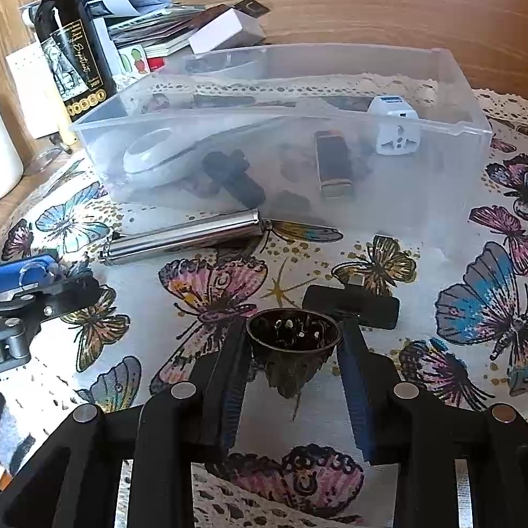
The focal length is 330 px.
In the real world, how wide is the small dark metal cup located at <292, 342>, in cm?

3.0 centimeters

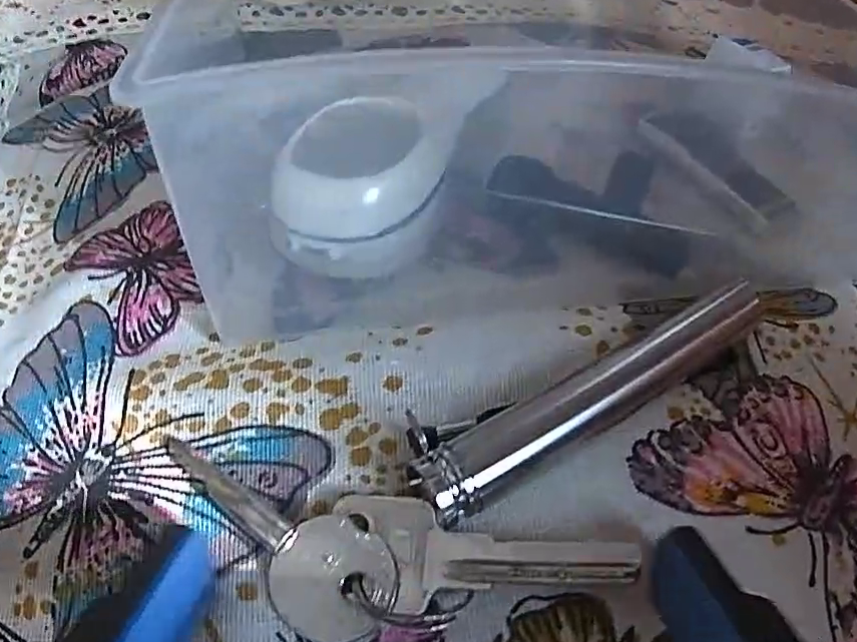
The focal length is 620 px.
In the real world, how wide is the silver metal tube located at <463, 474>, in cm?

1.4 centimeters

